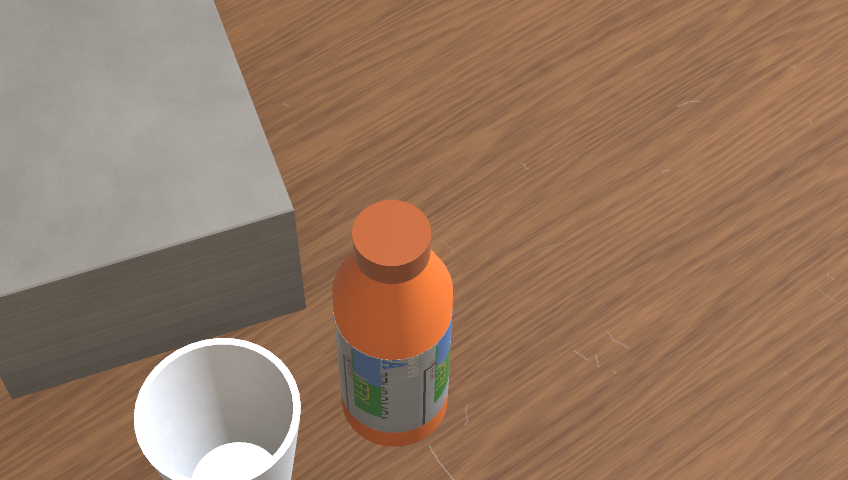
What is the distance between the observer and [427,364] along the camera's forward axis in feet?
1.910

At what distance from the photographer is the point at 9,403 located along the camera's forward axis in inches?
25.56

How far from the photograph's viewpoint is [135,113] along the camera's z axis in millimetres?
633

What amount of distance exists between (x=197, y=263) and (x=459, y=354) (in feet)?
0.439

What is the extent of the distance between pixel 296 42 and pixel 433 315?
0.859 ft

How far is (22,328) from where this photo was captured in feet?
1.987

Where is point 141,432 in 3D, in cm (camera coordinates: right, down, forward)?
(-11.2, 7.6, 55.7)

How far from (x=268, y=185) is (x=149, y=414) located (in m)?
0.112

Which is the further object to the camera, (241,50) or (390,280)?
(241,50)

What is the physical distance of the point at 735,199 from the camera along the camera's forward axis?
71.5 cm

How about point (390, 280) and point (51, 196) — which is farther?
point (51, 196)

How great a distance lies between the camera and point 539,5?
2.575 feet

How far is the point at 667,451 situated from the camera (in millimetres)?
639

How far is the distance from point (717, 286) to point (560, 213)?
0.281ft

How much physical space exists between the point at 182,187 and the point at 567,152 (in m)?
0.216

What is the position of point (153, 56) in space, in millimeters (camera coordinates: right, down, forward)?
(-125, -85, 651)

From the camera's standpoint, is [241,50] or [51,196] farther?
[241,50]

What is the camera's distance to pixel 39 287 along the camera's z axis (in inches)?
23.07

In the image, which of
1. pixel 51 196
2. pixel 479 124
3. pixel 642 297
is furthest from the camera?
pixel 479 124

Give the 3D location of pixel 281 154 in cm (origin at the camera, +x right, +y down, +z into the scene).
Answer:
(-7.3, -4.4, 72.8)

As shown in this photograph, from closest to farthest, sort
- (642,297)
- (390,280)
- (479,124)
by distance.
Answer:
(390,280)
(642,297)
(479,124)

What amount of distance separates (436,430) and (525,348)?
0.060 metres

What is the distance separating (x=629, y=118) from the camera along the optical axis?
74.2 centimetres
